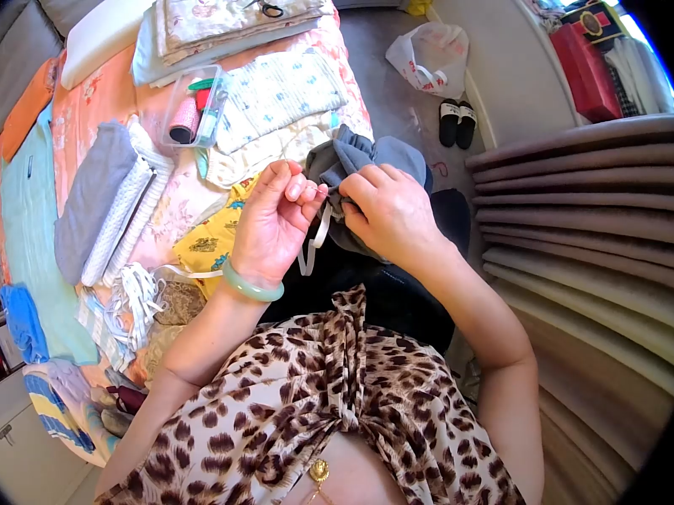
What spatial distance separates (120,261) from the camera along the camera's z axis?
42.0 cm

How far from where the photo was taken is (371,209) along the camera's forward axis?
25.4cm

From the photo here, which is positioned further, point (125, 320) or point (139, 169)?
point (125, 320)

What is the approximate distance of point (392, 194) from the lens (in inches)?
9.84

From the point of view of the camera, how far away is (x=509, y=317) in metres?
0.263

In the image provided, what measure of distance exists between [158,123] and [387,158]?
49.0cm

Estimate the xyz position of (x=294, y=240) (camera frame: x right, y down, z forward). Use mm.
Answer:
(-46, -13, 279)

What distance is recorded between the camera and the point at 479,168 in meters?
0.981

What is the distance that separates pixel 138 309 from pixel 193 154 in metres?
0.339

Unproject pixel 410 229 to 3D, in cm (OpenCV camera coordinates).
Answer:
(7.5, -2.4, 25.6)

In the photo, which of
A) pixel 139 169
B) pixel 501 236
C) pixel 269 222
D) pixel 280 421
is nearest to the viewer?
pixel 280 421

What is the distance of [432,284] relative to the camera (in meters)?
0.273

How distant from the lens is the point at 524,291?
76.4 centimetres

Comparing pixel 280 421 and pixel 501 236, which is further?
pixel 501 236

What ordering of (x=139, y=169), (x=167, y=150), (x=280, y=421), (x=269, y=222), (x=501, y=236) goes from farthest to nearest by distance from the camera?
1. (x=501, y=236)
2. (x=167, y=150)
3. (x=139, y=169)
4. (x=269, y=222)
5. (x=280, y=421)

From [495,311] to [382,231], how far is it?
170 mm

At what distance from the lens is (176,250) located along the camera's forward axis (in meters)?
0.427

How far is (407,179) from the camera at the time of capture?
10.66 inches

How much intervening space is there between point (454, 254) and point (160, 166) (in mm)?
517

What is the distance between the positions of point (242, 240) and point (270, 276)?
0.160 ft

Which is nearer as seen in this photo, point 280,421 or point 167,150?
point 280,421

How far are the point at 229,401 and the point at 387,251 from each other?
21.6 centimetres

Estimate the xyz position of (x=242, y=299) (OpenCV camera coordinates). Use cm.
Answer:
(-10.1, 5.1, 26.3)
